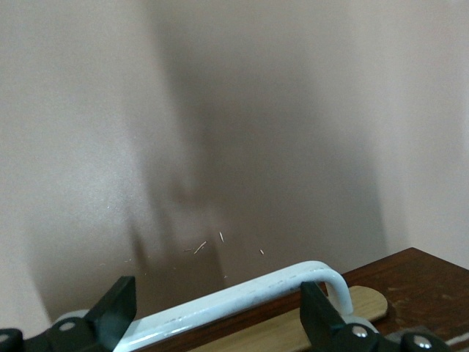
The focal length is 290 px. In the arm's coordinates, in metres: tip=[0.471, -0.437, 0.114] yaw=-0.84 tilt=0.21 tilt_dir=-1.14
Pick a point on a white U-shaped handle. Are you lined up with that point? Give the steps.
White U-shaped handle: pixel (152, 329)
Where the gripper would land: (218, 286)
Offset right in the picture ≈ -0.035 m
Offset up in the picture ≈ -0.001 m
Picture right, in the arm's axes = (cos(yaw), sin(yaw)) = (cos(-0.84), sin(-0.84)) = (0.667, -0.745)
Picture up, in the arm's axes = (-sin(yaw), cos(yaw)) = (0.745, 0.667)
Move = offset right × picture right + offset up × picture up = -0.035 × (0.667, -0.745) + (-0.001) × (0.745, 0.667) = (-0.024, 0.025) m
New position = tip + move = (0.471, -0.437) + (-0.024, 0.025) = (0.447, -0.412) m
Distance to move = √((-0.024)² + 0.025²) = 0.035 m
Lined up (within 0.02 m)? 0.035 ≥ 0.02, so no
